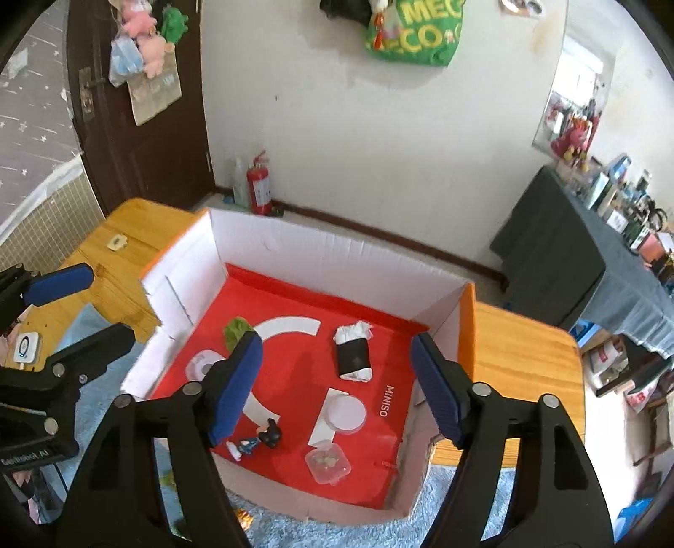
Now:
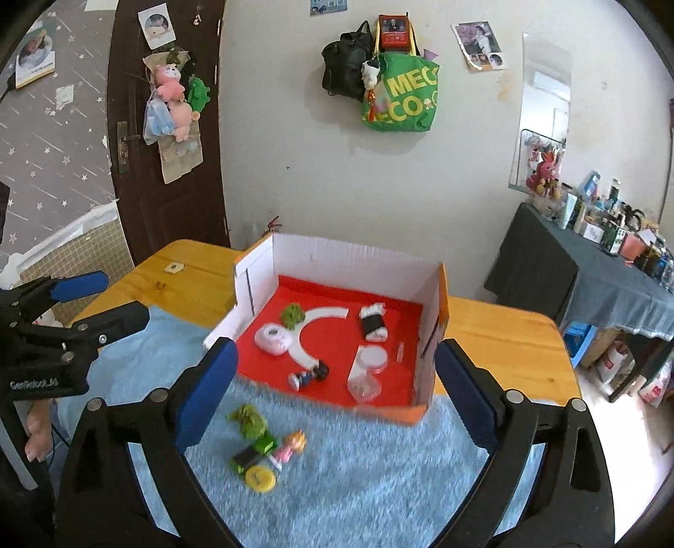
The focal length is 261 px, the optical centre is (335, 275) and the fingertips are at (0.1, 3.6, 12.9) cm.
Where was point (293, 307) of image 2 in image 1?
[238, 323]
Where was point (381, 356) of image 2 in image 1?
[358, 412]
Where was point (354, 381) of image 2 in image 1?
[317, 449]
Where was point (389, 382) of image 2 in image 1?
[365, 453]
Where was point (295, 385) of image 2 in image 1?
[234, 455]
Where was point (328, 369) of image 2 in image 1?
[281, 432]
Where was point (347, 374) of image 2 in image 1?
[308, 434]
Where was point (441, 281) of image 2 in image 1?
[465, 310]
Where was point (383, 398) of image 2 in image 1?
[353, 481]
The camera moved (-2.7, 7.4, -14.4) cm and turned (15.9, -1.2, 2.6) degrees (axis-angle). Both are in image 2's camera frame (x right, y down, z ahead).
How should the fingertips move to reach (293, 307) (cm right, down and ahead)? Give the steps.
In image 1: (238, 323)
Lens distortion: small
With the camera's turn undone = (238, 323) rotated by (-15.9, 1.2, -2.6) degrees = (239, 408)
Disparity in y = 408 − 307 = 101 px
Pixels from centre = 408 − 275 = 133 px
Depth = (focal length × move down − pixels from centre × move ahead) ÷ disparity = (261 × 7.4 − 133 × (-14.4)) ÷ 101 = (1931.4 − (-1915.2)) ÷ 101 = 3846.6 ÷ 101 = 38.1 cm
Right of the camera = (x − centre x) × depth ÷ focal length = (293 − 335) × 38.1 ÷ 261 = -6.1 cm
Down from the camera = (y − centre y) × depth ÷ focal length = (307 − 275) × 38.1 ÷ 261 = 4.7 cm
Offset = (right, down, depth) − fingertips = (-6.1, 4.7, 38.1) − (0.1, 3.6, 12.9) = (-6.2, 1.1, 25.2) cm
Would the fingertips close on that exact spot? no
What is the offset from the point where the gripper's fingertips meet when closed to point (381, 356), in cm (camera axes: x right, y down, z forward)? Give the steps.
In image 1: (358, 412)
Lens distortion: large, but it has little effect on this depth
With the camera's turn undone = (358, 412) rotated by (-15.9, 1.2, -2.6) degrees = (379, 522)
Disparity in y = 522 − 356 = 166 px
Pixels from centre = 522 − 275 = 247 px
Depth = (focal length × move down − pixels from centre × move ahead) ÷ disparity = (261 × 7.4 − 247 × (-14.4)) ÷ 166 = (1931.4 − (-3556.8)) ÷ 166 = 5488.2 ÷ 166 = 33.1 cm
Right of the camera ≈ 6.2 cm
Down from the camera ≈ 10.8 cm
Offset = (right, down, depth) − fingertips = (6.2, 10.8, 33.1) − (0.1, 3.6, 12.9) = (6.1, 7.2, 20.2) cm
Would the fingertips close on that exact spot? no
